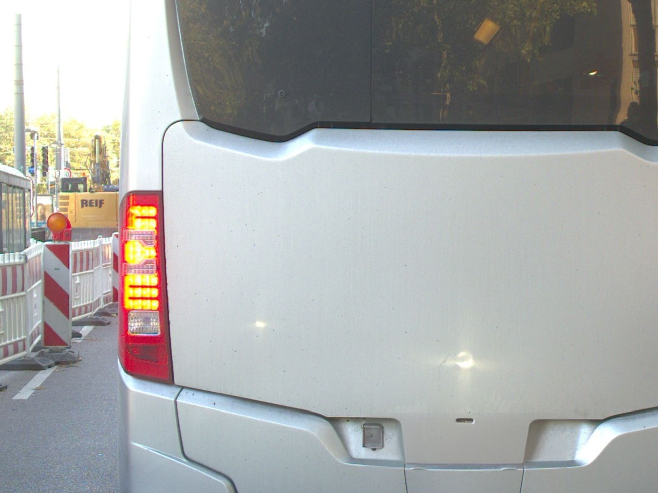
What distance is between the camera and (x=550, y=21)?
19.8ft

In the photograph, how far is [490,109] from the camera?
6.13 m

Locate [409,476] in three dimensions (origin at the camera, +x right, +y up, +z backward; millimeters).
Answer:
(281, -799, -6037)

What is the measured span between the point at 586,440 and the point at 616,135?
1.08 m

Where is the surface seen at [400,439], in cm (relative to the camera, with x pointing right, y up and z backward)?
(25, -68, -609)

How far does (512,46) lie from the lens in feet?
19.8

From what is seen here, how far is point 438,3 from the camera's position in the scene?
19.9 feet

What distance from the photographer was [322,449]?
6078 millimetres

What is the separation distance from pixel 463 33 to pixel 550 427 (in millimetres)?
1417

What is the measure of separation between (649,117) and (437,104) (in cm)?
75

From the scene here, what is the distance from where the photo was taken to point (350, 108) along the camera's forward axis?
606 cm

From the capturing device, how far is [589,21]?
6073mm

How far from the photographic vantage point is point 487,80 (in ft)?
19.9

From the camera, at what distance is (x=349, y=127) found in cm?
604

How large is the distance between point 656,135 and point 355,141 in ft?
3.97

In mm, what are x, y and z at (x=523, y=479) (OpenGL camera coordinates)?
(685, -813, -6057)

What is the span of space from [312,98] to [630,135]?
1.13m

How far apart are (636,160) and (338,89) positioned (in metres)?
1.07
